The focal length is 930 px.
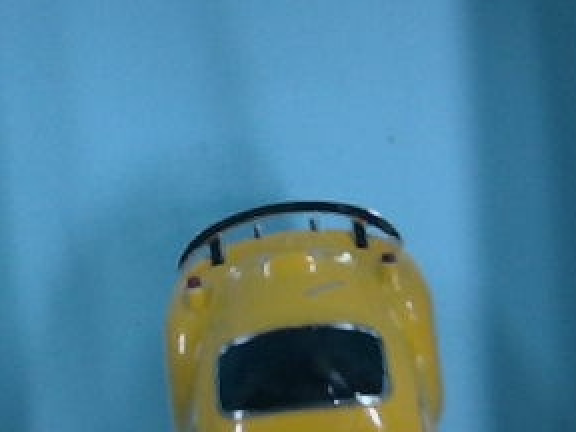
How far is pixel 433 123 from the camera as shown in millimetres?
197

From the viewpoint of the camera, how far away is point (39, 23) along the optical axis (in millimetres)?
193

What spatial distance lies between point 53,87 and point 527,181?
0.102 m

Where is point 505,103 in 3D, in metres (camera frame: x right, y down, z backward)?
(0.045, -0.024, -0.197)

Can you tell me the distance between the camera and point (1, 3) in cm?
19.3

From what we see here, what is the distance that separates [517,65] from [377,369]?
0.282 ft

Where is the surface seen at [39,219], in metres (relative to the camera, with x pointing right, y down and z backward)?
(-0.053, 0.001, -0.196)

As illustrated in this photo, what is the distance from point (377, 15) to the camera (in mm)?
195

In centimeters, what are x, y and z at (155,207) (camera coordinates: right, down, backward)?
(-2.8, -0.2, -19.7)

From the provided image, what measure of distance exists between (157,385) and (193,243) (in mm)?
32

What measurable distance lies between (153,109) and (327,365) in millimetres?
80

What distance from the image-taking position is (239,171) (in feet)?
0.646

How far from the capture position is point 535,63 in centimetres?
19.7

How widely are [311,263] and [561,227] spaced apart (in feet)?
0.240

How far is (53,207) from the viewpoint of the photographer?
196 millimetres

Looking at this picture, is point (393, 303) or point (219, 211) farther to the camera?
point (219, 211)

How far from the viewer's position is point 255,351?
14.0 cm

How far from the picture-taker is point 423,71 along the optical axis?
0.196 metres

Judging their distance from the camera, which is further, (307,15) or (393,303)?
(307,15)

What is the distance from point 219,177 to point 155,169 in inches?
0.54
